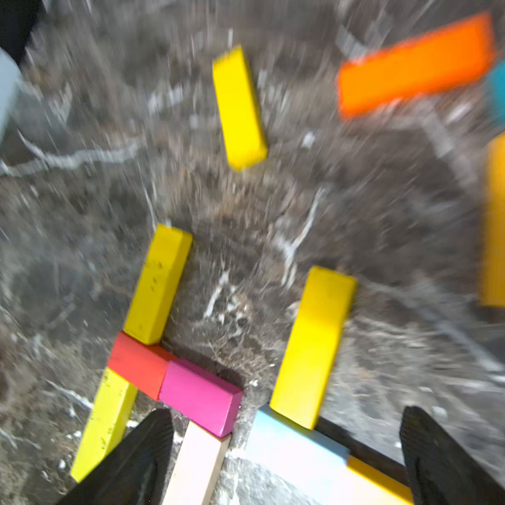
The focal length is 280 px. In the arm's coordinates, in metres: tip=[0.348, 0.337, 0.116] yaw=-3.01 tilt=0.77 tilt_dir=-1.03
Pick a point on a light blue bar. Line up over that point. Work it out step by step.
Light blue bar: at (292, 445)
Where the gripper would land: (338, 378)
Error right in the picture ≈ -0.027 m
Error up in the picture ≈ -0.037 m
Picture right, in the arm's axes = (cos(yaw), sin(yaw)) = (cos(-3.01), sin(-3.01)) = (-0.991, -0.131)
Picture up, in the arm's axes = (-sin(yaw), cos(yaw)) = (0.131, -0.991)
Move = error right × picture right + error up × picture up = -0.027 × (-0.991, -0.131) + (-0.037) × (0.131, -0.991) = (0.022, 0.040) m
Goal = tip + move = (0.348, 0.337) + (0.022, 0.040) = (0.370, 0.377) m
Length of the move = √(0.022² + 0.040²) = 0.046 m
Lined up before the move (within 0.02 m)? 0.046 ≥ 0.02, so no
